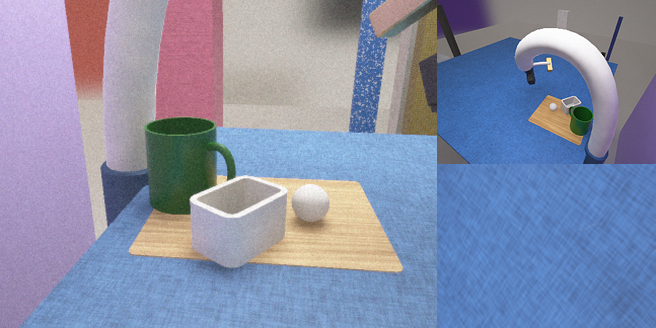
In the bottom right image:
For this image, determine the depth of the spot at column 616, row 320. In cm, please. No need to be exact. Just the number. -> 24
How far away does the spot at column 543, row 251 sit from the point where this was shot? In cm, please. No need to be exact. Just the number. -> 29
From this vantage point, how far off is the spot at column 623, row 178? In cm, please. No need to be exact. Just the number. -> 24
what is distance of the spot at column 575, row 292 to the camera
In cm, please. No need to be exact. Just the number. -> 26
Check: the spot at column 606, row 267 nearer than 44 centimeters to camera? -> Yes.
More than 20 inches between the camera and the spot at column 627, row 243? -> No.
